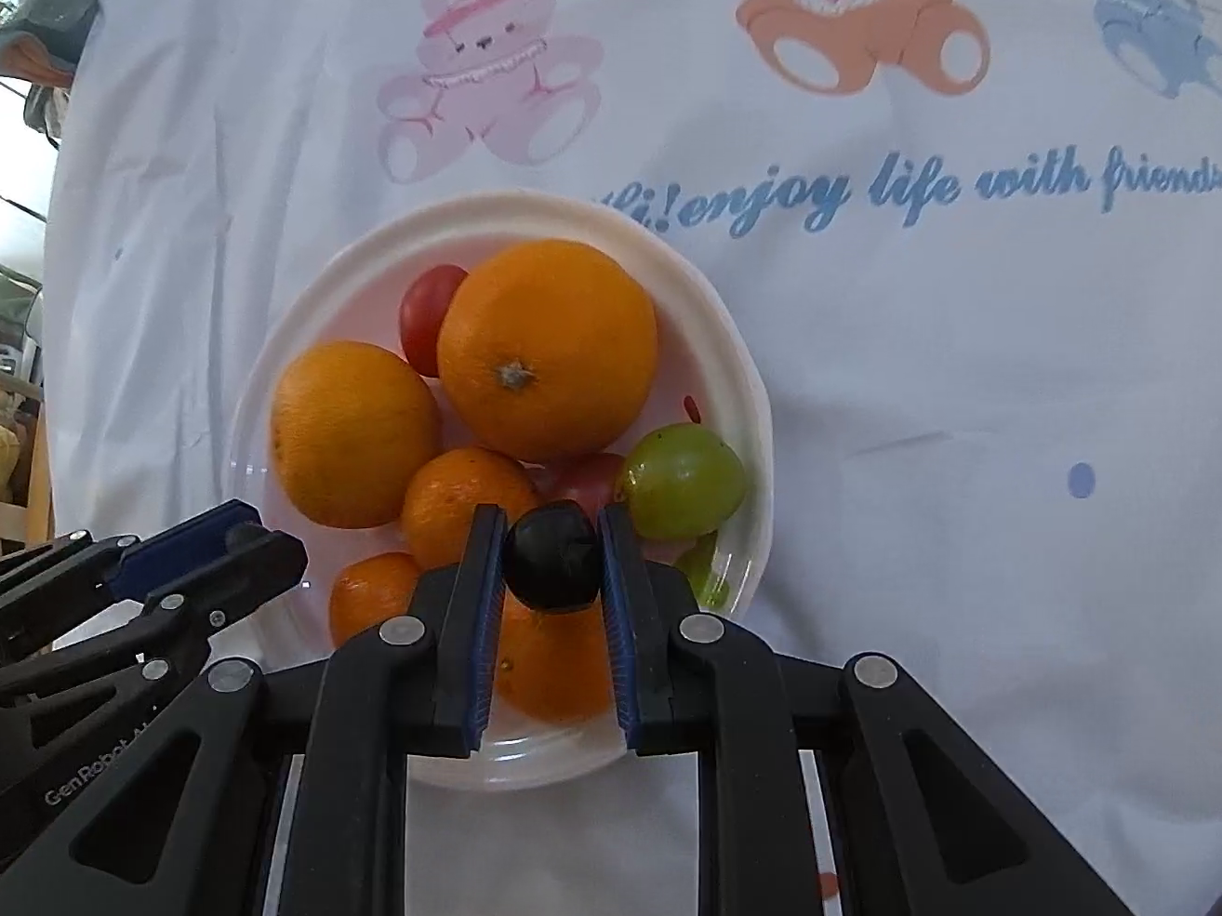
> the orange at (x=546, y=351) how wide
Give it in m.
0.058 meters
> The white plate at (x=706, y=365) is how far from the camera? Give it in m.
0.155 meters
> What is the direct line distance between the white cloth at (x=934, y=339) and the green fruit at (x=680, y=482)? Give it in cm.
8.7 centimeters
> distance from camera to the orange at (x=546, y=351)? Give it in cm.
13.9 centimeters
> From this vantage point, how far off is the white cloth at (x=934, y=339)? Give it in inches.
5.4 inches
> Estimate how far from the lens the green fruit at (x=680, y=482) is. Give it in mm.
130 millimeters
